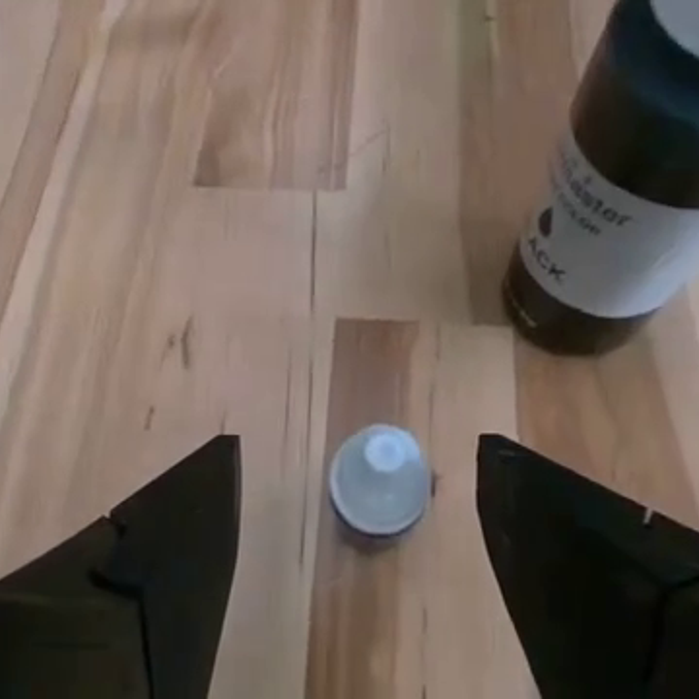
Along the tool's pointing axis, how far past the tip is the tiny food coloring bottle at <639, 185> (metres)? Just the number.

0.007

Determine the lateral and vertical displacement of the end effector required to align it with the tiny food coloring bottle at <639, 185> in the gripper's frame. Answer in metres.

right 0.043 and up 0.045

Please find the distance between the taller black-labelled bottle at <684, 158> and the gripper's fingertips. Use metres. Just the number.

0.067

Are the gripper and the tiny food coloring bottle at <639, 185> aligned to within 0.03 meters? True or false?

false

